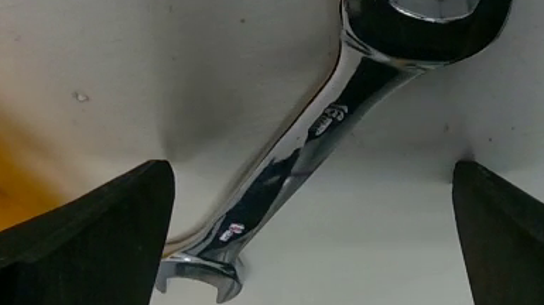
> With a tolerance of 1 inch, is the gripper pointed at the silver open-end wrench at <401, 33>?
no
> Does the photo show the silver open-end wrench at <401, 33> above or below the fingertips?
above
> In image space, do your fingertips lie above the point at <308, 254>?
yes
